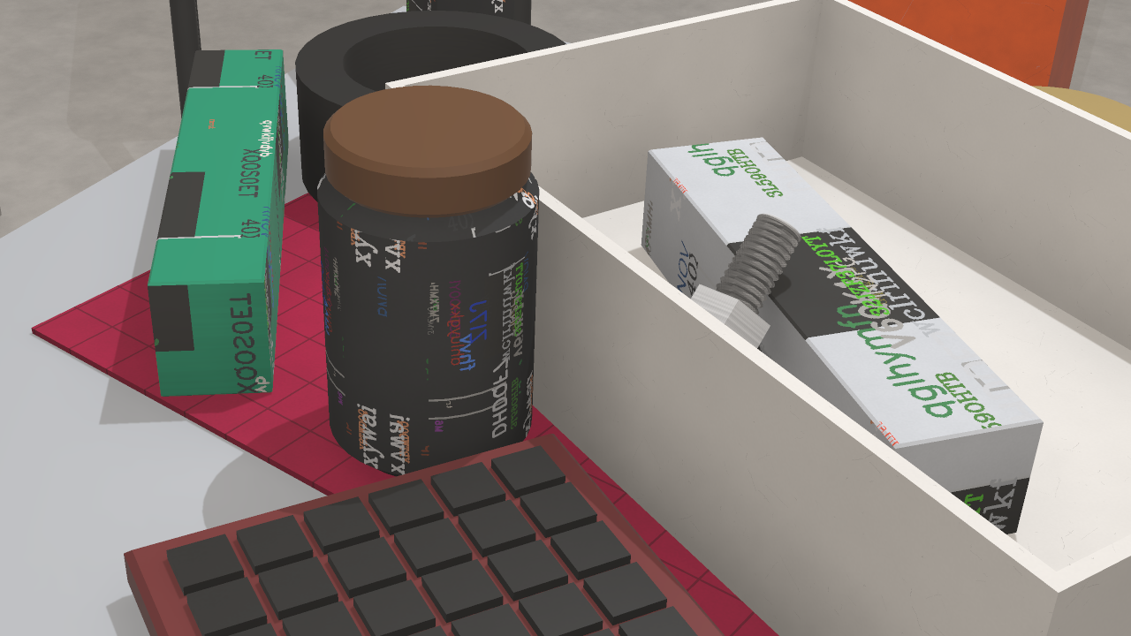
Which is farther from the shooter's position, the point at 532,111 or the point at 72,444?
the point at 532,111

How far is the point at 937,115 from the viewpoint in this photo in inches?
23.04

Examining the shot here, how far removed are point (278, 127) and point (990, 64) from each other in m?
1.340

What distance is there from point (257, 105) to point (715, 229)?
0.621ft

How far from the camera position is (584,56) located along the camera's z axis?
0.567 metres

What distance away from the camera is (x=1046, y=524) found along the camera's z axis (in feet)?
1.490

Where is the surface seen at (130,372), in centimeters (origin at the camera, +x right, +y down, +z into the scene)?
(-14.3, 1.8, 50.8)

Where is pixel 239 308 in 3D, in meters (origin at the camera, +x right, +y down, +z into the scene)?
(-0.102, -0.003, 0.483)

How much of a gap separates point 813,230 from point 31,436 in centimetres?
26.0

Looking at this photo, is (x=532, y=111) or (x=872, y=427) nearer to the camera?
(x=872, y=427)

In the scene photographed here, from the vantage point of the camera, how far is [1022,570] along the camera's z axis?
328 mm

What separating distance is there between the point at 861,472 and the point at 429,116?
0.524 feet

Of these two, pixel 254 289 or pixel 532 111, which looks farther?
pixel 532 111

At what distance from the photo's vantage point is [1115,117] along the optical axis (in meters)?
0.627

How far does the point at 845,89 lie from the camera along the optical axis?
625 mm

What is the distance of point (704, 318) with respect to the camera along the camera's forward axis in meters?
0.408

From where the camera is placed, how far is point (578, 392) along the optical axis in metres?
0.473

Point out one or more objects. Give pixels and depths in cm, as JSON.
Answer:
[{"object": "bolt", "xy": [751, 277], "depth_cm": 47.2}]
